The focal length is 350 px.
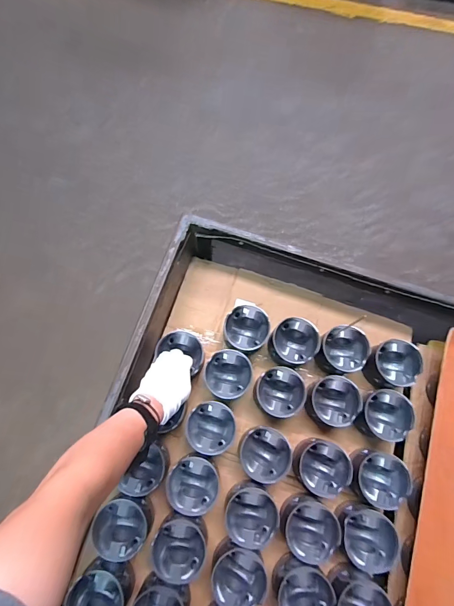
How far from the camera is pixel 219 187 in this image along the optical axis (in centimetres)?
147.1

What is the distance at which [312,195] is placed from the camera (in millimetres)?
1471

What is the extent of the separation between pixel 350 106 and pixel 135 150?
100.8 centimetres

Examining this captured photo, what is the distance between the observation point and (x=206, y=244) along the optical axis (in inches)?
29.29

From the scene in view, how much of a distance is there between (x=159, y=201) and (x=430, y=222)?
43.15 inches

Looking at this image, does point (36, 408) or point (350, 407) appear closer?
point (350, 407)

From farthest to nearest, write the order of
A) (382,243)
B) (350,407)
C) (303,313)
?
(382,243) > (303,313) > (350,407)

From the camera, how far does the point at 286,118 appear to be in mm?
1569

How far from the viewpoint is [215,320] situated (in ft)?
2.439

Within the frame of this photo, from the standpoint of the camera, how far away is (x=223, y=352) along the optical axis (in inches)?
25.65

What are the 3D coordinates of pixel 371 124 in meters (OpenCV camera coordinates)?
(0.639, -0.788, 1.545)

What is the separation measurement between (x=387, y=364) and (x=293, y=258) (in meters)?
0.282

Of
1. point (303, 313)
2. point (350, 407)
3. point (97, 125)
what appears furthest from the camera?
point (97, 125)

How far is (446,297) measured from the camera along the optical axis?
0.633 meters

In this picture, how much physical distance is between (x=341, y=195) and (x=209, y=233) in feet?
3.238

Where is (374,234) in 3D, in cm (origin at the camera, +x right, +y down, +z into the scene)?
(59.8, -27.6, 141.4)

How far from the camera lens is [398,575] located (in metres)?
0.594

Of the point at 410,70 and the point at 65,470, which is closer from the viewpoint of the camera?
the point at 65,470

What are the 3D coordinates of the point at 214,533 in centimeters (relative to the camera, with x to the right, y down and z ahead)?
(-2.3, 41.9, 63.6)

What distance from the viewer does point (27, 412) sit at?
1.279 m

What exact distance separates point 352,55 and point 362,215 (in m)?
1.000

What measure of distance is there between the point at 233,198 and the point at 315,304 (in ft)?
2.805
